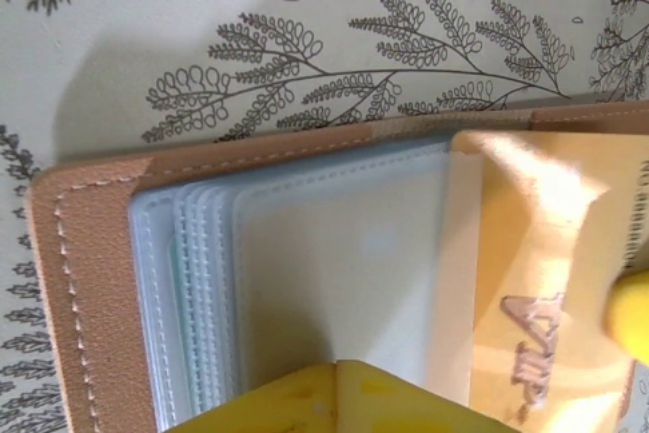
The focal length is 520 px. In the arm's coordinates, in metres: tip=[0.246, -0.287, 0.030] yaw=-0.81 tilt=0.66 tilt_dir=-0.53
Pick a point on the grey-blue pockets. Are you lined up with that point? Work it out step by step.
Grey-blue pockets: at (335, 237)
Going straight down, the gripper lands at: (292, 351)
Error right in the picture ≈ 0.001 m
Error up in the picture ≈ 0.028 m
Picture right, in the arm's axes = (cos(yaw), sin(yaw)) = (cos(-0.81), sin(-0.81)) = (0.689, -0.724)
Picture up, in the arm's axes = (-sin(yaw), cos(yaw)) = (0.724, 0.689)
Move = error right * picture right + error up * picture up = 0.001 * (0.689, -0.724) + 0.028 * (0.724, 0.689) = (0.021, 0.019) m
Target = tip + move = (0.246, -0.287) + (0.021, 0.019) = (0.267, -0.268) m
Length of the move = sqrt(0.021^2 + 0.019^2) = 0.028 m
Lined up (within 0.02 m)? 0.028 >= 0.02, so no
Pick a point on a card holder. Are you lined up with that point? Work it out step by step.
Card holder: at (96, 277)
Going straight down, the gripper lands at: (292, 351)
Error right in the picture ≈ -0.035 m
Error up in the picture ≈ 0.027 m
Picture right, in the arm's axes = (cos(yaw), sin(yaw)) = (cos(-0.81), sin(-0.81)) = (0.689, -0.724)
Picture up, in the arm's axes = (-sin(yaw), cos(yaw)) = (0.724, 0.689)
Move = error right * picture right + error up * picture up = -0.035 * (0.689, -0.724) + 0.027 * (0.724, 0.689) = (-0.005, 0.044) m
Target = tip + move = (0.246, -0.287) + (-0.005, 0.044) = (0.241, -0.243) m
Length of the move = sqrt((-0.005)^2 + 0.044^2) = 0.044 m
Lined up (within 0.02 m)? 0.044 >= 0.02, so no
